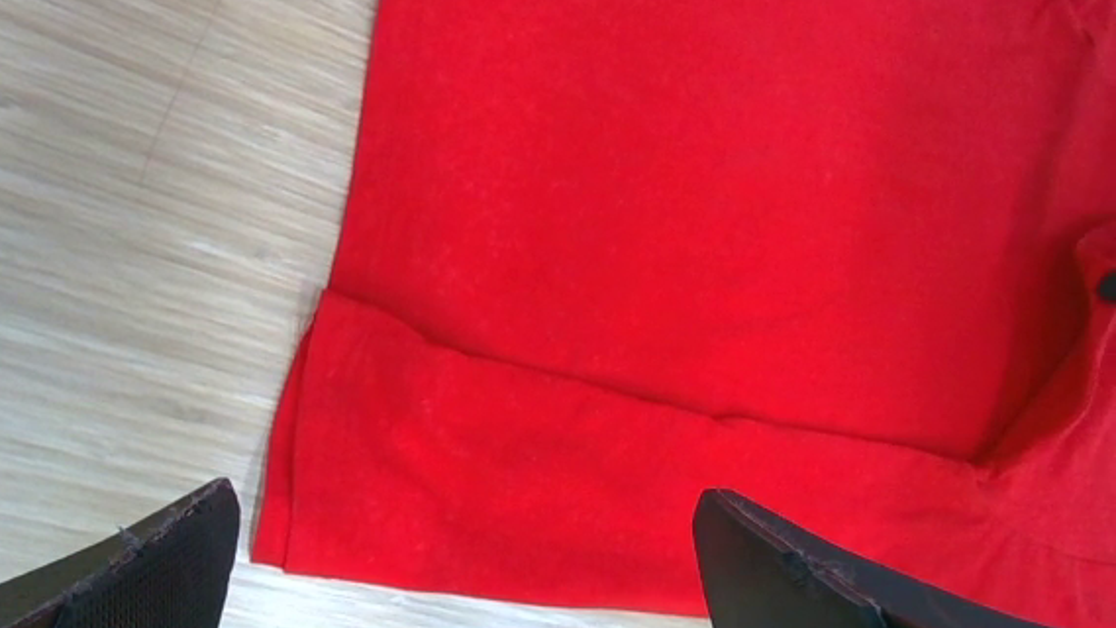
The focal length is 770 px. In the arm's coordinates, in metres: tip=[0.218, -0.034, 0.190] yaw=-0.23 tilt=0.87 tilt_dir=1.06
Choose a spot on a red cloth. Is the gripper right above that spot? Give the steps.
Red cloth: pixel (738, 210)
Going straight down, the gripper lands at: (343, 428)
Error right in the picture ≈ 0.186 m
Error up in the picture ≈ 0.100 m
Picture right, in the arm's axes = (cos(yaw), sin(yaw)) = (cos(-0.23), sin(-0.23)) = (0.974, -0.228)
Picture up, in the arm's axes = (-sin(yaw), cos(yaw)) = (0.228, 0.974)
Move = error right * picture right + error up * picture up = 0.186 * (0.974, -0.228) + 0.100 * (0.228, 0.974) = (0.204, 0.055) m
Target = tip + move = (0.218, -0.034) + (0.204, 0.055) = (0.422, 0.021) m
Distance to move = sqrt(0.204^2 + 0.055^2) = 0.211 m
Lined up (within 0.02 m)? 0.211 >= 0.02, so no
